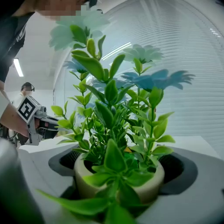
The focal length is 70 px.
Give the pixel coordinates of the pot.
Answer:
(147, 186)

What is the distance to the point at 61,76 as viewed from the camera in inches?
45.82

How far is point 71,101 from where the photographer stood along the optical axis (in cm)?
84.4

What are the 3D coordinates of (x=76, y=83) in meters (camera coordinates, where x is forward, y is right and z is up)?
(0.714, -0.425, 0.339)

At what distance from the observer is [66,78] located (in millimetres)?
944

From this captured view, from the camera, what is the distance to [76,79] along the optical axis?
710mm

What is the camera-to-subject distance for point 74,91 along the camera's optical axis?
0.747 meters

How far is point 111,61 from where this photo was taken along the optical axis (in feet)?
1.290

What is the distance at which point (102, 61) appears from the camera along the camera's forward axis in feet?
1.470

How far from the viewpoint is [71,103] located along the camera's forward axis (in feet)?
2.749
